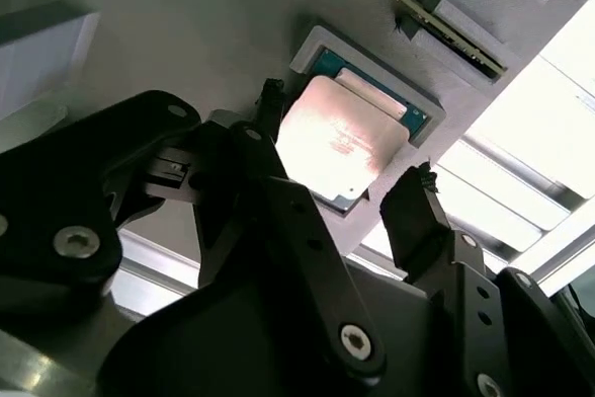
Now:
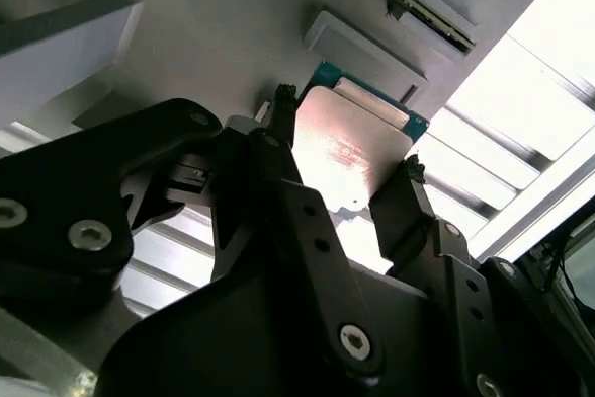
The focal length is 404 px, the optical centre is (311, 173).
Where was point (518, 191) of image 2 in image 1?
[544, 232]
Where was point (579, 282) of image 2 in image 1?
[583, 292]
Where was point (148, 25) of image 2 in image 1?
[106, 40]
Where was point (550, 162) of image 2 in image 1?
[583, 201]
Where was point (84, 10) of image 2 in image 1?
[12, 25]
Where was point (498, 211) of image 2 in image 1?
[519, 252]
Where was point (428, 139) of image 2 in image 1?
[443, 173]
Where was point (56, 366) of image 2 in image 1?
on the gripper
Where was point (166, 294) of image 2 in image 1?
hidden
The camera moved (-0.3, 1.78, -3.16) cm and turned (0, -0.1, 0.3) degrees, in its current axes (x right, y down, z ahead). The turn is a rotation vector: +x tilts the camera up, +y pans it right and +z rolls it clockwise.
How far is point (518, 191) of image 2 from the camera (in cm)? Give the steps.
In image 1: (544, 232)
Lens distortion: small
Corrected for the turn = (544, 232) rotated by (0, 0.1, -0.3) degrees = (545, 231)
Disparity in y = 231 - 191 = 40 px
Pixels from centre = 231 - 173 = 58 px
Depth = (focal length * move down - pixels from centre * move ahead) / disparity = (404 * 1.78 - 58 * (-3.16)) / 40 = (719.12 - (-183.28)) / 40 = 902.4 / 40 = 22.6 cm
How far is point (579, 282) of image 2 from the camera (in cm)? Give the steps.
In image 1: (583, 292)
Lens distortion: small
Corrected for the turn = (583, 292) rotated by (0, 0.1, -0.3) degrees = (585, 291)
Disparity in y = 291 - 282 = 9 px, too small to triangulate
Depth ~ 122.7 cm
